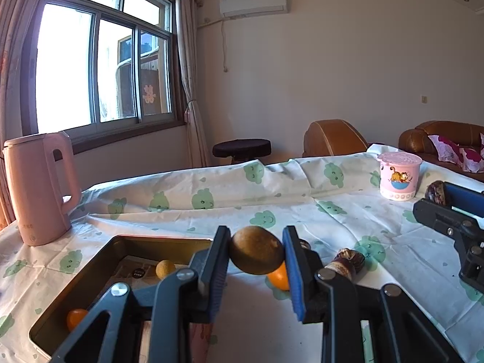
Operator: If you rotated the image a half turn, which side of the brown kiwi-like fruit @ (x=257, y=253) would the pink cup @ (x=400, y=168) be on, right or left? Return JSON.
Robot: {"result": "left"}
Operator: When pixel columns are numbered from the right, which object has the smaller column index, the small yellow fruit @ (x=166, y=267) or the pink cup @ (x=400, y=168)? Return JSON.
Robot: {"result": "the pink cup"}
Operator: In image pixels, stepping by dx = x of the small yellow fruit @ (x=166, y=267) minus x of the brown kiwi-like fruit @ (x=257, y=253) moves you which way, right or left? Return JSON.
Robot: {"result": "left"}
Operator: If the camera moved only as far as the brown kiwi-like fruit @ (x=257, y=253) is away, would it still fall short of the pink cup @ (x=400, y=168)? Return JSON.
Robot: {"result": "yes"}
